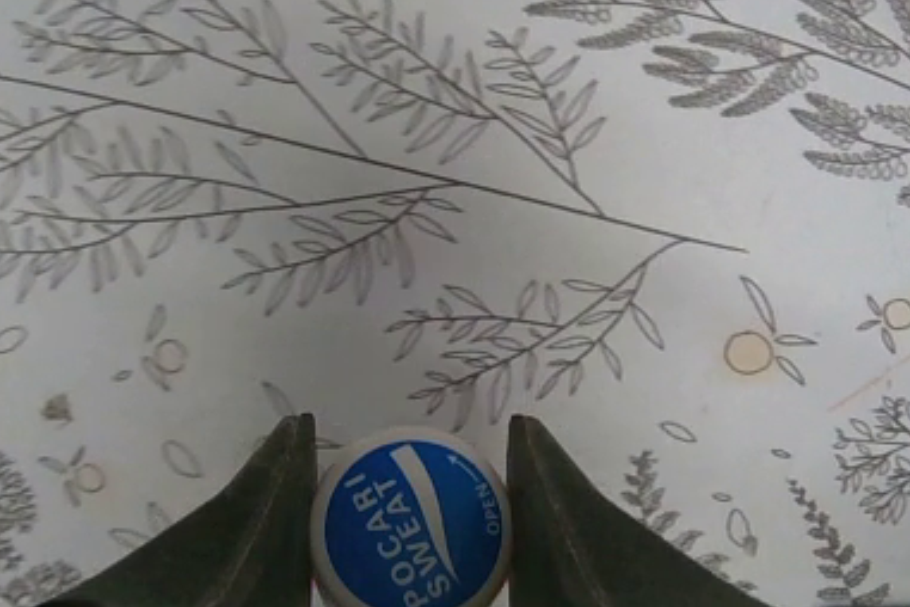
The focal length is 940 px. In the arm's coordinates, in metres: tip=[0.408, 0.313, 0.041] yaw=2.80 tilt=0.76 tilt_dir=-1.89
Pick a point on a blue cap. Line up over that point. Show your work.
Blue cap: pixel (407, 538)
Going straight down, the gripper lands at: (417, 441)
Gap right in the image ≈ -0.001 m
Gap up in the image ≈ -0.004 m
Image right, in the arm's axes = (cos(yaw), sin(yaw)) = (cos(2.80), sin(2.80)) = (-0.942, 0.335)
Image up, in the arm's axes = (-sin(yaw), cos(yaw)) = (-0.335, -0.942)
Move = gap right × image right + gap up × image up = -0.001 × (-0.942, 0.335) + (-0.004) × (-0.335, -0.942) = (0.002, 0.003) m
Goal = tip + move = (0.408, 0.313) + (0.002, 0.003) = (0.410, 0.316) m
Distance to move = √(0.002² + 0.003²) = 0.004 m
Already lined up (within 0.02 m)? 0.004 < 0.02, so yes
